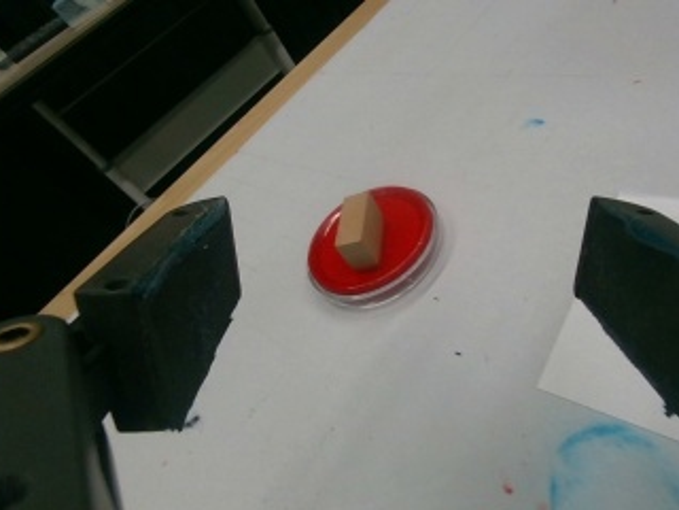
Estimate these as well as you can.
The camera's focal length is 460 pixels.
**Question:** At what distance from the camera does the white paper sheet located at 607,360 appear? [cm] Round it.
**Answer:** I'd say 18 centimeters.

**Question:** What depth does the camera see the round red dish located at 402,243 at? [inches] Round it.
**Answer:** Around 10 inches.

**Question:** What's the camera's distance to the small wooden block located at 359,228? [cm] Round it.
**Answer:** That's 23 centimeters.

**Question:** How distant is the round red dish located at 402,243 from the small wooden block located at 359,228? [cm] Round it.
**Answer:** I'd say 3 centimeters.

